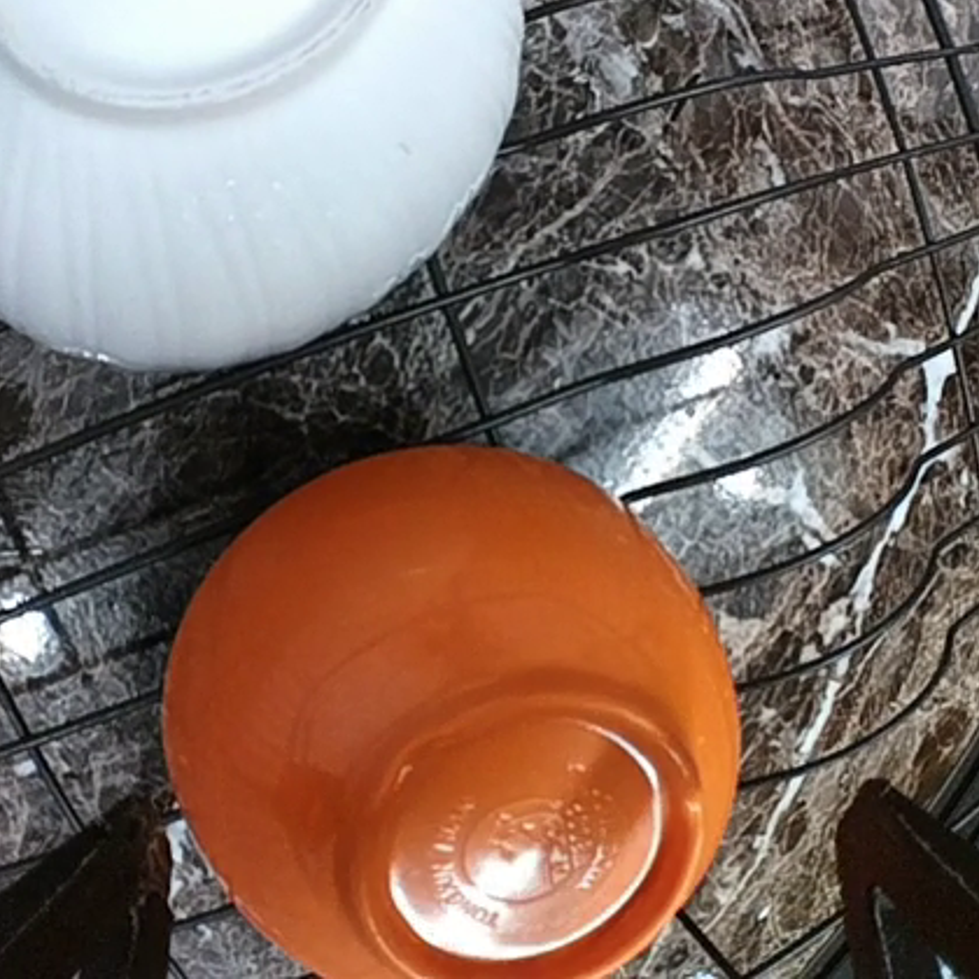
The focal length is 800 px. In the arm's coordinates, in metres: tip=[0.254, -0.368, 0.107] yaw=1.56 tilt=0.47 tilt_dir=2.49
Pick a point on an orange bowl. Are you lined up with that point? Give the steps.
Orange bowl: at (453, 728)
Where the gripper would land: (484, 808)
Error right in the image: about -0.003 m
Error up in the image: about 0.012 m
Image right, in the arm's axes = (cos(yaw), sin(yaw)) = (cos(1.56), sin(1.56)) = (0.011, 1.000)
Image up, in the arm's axes = (-sin(yaw), cos(yaw)) = (-1.000, 0.011)
Move = error right * image right + error up * image up = -0.003 * (0.011, 1.000) + 0.012 * (-1.000, 0.011) = (-0.012, -0.003) m
Target = tip + move = (0.254, -0.368) + (-0.012, -0.003) = (0.242, -0.371) m
Distance to move = sqrt((-0.012)^2 + (-0.003)^2) = 0.012 m
Lined up (within 0.02 m)? 0.012 < 0.02, so yes
